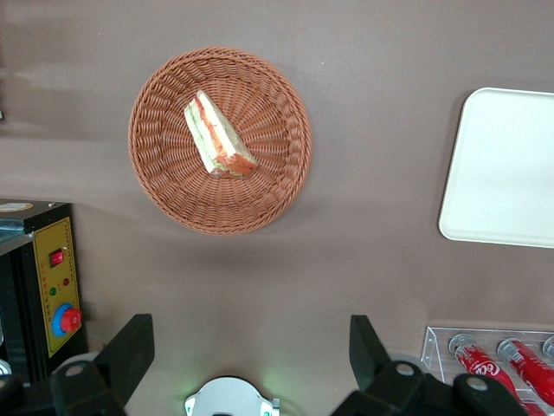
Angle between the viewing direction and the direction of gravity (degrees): 14
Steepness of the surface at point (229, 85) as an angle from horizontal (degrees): 0
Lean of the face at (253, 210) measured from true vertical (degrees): 41
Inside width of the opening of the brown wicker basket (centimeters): 27.3
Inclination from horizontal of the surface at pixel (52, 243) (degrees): 88
